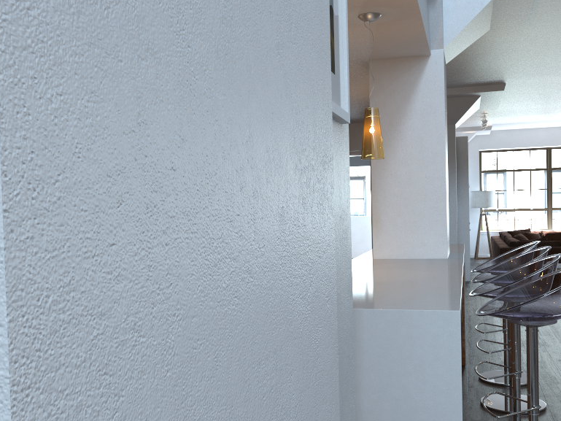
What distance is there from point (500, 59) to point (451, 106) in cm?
224

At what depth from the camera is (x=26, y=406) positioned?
237mm

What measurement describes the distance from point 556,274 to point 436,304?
665 millimetres

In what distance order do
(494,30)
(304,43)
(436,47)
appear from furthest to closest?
(494,30) > (436,47) > (304,43)

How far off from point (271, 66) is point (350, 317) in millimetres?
994

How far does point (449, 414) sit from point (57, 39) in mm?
2706

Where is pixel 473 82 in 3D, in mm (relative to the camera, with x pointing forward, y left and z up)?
(9171, -2702, 1790)

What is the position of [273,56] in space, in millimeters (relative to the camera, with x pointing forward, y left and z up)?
(563, 6, 133)

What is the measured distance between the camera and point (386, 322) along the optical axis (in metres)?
2.75

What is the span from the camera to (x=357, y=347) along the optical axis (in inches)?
110

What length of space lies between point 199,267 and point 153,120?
99 millimetres

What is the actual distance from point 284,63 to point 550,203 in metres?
15.9

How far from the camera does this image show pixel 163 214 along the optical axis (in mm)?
350

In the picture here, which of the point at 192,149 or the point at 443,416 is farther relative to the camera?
the point at 443,416

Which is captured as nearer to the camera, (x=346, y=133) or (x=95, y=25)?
(x=95, y=25)

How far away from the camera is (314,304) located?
69 cm

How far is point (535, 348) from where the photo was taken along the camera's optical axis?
2.89m

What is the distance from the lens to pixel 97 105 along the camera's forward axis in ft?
0.95

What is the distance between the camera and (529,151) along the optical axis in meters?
15.4

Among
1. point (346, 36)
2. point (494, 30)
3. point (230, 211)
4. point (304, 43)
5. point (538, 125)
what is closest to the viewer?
point (230, 211)

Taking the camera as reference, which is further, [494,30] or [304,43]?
[494,30]

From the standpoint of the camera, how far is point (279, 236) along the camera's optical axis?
0.56m

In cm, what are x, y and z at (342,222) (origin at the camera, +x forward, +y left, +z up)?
(140, -13, -3)
